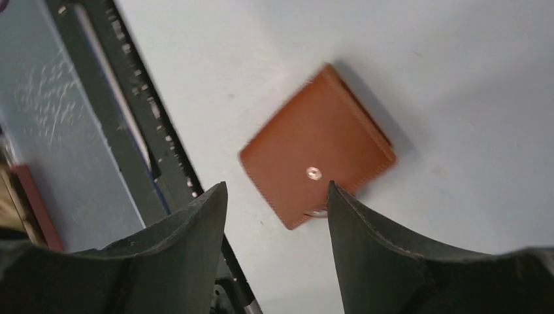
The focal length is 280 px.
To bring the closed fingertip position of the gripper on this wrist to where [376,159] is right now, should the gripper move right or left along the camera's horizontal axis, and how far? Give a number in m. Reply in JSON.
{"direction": "right", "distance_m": 0.061}

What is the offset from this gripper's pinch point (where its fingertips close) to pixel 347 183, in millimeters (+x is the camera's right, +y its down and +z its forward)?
(46, 1, 37)

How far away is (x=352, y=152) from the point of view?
18.0 centimetres

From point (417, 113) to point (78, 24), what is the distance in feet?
1.319

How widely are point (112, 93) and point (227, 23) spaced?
0.198 meters

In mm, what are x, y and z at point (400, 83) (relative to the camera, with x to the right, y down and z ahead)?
(75, -45, 172)

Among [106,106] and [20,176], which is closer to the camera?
[106,106]

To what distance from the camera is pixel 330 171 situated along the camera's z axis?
191 mm

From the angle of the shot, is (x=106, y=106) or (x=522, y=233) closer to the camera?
(x=522, y=233)

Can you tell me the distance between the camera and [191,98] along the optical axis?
0.274 m

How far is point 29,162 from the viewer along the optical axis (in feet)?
1.821

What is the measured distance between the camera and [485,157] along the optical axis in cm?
15.8

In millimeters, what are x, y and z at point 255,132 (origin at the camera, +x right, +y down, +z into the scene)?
(-21, -21, 242)

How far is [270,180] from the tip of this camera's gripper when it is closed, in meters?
0.071

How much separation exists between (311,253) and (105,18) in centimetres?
33.8

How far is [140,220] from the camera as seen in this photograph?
1.221 ft

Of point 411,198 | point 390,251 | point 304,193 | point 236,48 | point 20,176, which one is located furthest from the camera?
point 20,176

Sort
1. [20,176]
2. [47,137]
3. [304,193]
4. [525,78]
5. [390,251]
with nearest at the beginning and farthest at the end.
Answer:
[390,251], [525,78], [304,193], [47,137], [20,176]

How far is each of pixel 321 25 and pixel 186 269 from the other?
0.171m

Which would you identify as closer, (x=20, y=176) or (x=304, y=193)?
(x=304, y=193)

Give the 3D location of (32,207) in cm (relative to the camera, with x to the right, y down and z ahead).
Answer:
(-48.2, 9.7, 54.4)

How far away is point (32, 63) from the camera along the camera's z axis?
1.449ft

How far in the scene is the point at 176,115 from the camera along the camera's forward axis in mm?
291

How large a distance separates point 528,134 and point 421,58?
0.068m

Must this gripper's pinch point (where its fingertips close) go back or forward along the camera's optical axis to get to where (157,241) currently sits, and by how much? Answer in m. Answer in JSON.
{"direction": "back", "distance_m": 0.073}

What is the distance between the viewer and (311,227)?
0.233m

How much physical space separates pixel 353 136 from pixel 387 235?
0.104 m
